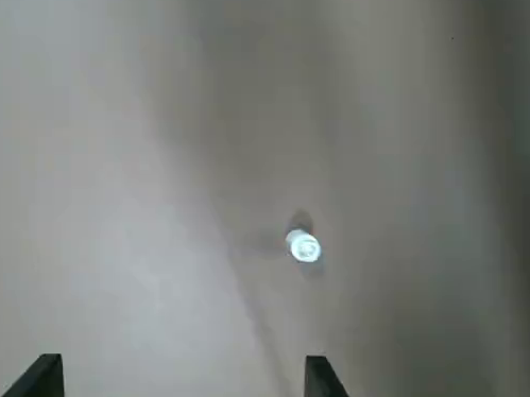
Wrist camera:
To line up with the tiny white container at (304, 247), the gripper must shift right.
